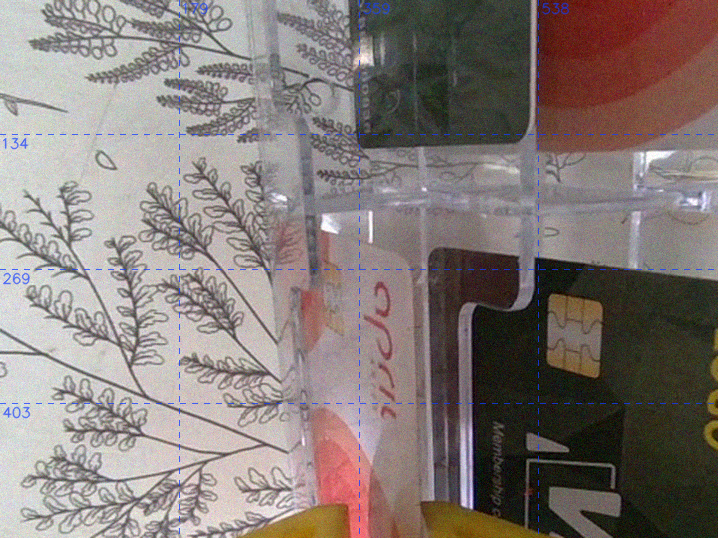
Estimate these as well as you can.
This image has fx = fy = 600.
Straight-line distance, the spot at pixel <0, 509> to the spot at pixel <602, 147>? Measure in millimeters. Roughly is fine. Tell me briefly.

Roughly 132 millimeters in a straight line.

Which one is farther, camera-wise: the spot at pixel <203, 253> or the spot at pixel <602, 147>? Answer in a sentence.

I'd go with the spot at pixel <203, 253>.

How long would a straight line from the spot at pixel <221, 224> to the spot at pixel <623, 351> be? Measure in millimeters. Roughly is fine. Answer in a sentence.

I get 77 millimeters.

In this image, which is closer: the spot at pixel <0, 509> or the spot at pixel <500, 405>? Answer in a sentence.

The spot at pixel <500, 405> sits closer.

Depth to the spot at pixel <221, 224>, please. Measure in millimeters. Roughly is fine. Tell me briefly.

Depth: 119 millimeters.

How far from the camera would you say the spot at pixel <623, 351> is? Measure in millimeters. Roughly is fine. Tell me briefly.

Somewhere near 76 millimeters.

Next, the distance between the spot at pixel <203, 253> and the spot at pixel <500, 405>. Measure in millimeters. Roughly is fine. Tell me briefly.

Just about 64 millimeters.

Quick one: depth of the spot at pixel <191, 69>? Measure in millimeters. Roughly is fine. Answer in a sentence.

The spot at pixel <191, 69> sits about 113 millimeters away.

